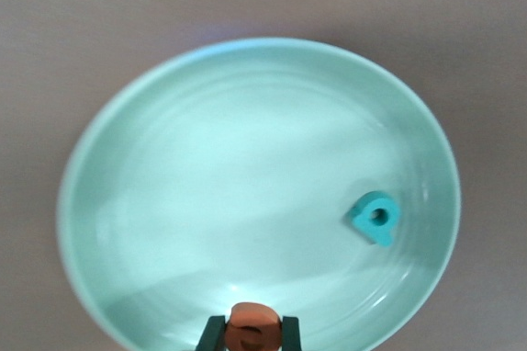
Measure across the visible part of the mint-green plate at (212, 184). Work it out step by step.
Physical size ≈ 19.1 cm
Edge pixels: (60, 199), (459, 203)
Size in the image = √((459 - 60)² + (203 - 199)²) = 399 px
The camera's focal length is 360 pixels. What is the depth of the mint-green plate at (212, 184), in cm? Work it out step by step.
Distance = focal length · physical size / size in the image = 360 · 19.1 / 399 = 17.2 cm
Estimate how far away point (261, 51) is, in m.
0.145
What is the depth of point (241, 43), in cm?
13.6
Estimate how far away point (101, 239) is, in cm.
17.9
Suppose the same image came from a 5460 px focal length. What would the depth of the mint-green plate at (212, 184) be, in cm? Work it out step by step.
Distance = focal length · physical size / size in the image = 5460 · 19.1 / 399 = 261.4 cm
